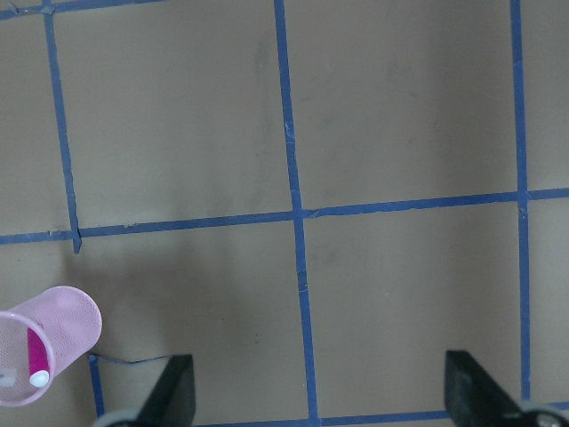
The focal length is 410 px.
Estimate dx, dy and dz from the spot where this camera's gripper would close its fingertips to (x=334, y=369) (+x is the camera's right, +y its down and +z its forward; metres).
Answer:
(0.042, 0.117, 0.303)

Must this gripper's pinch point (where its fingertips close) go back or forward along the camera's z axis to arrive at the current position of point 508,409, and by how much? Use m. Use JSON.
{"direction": "back", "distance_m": 0.050}

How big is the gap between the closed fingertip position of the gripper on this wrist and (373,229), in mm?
299

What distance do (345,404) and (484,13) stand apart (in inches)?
17.38

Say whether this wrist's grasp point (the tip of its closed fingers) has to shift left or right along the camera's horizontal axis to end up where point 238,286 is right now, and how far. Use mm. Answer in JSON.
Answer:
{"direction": "left", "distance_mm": 64}

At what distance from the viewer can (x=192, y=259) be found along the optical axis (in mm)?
456

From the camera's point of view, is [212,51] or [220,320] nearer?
[212,51]

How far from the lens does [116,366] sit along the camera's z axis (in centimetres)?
47.2

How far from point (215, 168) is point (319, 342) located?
22.3 cm

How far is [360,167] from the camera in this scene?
1.437ft

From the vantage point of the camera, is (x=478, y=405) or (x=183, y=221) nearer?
(x=478, y=405)

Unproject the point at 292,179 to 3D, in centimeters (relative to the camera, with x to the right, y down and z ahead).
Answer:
(0.7, -3.7, 44.2)

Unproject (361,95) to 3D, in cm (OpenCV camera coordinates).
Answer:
(7.8, -12.3, 43.0)

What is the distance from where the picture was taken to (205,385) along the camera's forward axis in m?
0.47

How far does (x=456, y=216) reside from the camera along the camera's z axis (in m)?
0.44

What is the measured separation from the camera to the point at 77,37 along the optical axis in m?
0.43

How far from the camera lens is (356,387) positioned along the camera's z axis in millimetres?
465

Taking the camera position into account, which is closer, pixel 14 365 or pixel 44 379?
pixel 44 379

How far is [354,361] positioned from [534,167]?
283mm

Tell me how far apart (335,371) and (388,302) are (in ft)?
0.32

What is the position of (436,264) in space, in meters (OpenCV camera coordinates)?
(0.161, 0.055, 0.446)

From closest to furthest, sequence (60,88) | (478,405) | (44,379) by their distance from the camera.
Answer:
1. (478,405)
2. (44,379)
3. (60,88)

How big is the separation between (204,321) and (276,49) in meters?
0.30

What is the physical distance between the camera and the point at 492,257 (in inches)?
17.44

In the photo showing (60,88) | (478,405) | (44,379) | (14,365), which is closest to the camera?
(478,405)

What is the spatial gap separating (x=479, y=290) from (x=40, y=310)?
17.62 inches

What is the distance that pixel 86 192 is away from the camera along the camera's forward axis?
0.45 m
